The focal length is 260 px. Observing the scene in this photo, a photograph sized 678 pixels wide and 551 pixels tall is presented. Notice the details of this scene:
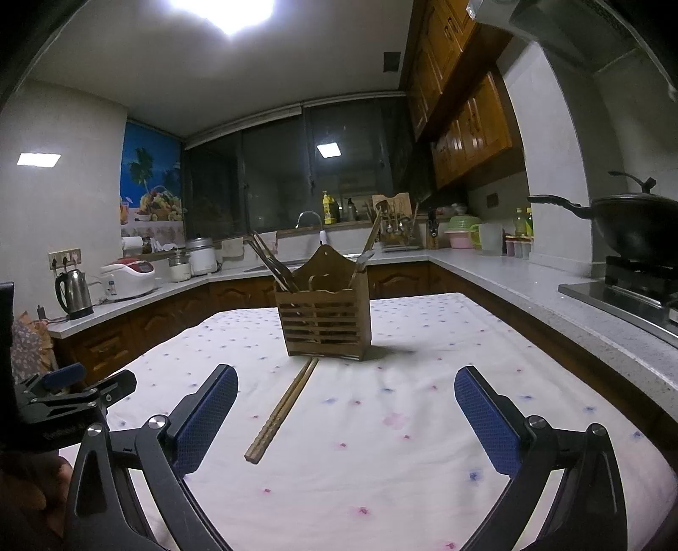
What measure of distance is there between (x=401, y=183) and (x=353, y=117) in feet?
2.466

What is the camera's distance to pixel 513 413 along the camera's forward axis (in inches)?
2.60

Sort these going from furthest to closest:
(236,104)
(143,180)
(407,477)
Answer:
(236,104), (143,180), (407,477)

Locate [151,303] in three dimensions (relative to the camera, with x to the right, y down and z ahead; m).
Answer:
(-0.981, 0.059, 1.060)

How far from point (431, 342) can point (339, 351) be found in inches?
6.19

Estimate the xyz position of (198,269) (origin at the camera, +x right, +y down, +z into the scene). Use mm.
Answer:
(-1106, -165, 1753)

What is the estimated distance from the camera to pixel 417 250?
5.587 ft

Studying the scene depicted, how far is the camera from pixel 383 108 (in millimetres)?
1872

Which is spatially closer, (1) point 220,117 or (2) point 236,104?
(2) point 236,104

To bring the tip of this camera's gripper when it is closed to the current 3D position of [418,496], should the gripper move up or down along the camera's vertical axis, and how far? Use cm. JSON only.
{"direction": "down", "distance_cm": 12.0}

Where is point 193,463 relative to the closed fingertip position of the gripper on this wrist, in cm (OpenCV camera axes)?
(-4.9, 1.8, -7.0)

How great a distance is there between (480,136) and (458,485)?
1307 millimetres

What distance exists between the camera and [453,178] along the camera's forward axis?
1.458 meters

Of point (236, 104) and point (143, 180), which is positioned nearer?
point (143, 180)

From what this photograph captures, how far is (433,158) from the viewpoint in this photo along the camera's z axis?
1.801 meters

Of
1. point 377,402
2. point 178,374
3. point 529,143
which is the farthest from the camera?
point 529,143

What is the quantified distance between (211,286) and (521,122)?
1895mm

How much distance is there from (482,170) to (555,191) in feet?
2.221

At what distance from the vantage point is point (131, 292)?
102.4 centimetres

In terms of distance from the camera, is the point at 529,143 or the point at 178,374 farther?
the point at 529,143

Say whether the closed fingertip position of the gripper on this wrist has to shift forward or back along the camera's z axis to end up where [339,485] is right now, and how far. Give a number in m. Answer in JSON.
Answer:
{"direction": "forward", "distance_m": 0.043}

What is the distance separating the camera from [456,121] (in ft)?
3.841

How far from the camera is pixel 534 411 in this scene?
199 millimetres

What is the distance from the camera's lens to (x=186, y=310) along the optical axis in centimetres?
134.2

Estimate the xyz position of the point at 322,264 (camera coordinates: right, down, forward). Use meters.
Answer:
(-0.039, -0.048, 0.457)

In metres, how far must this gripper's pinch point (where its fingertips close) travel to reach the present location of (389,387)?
0.212

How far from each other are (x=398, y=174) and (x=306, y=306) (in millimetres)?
1916
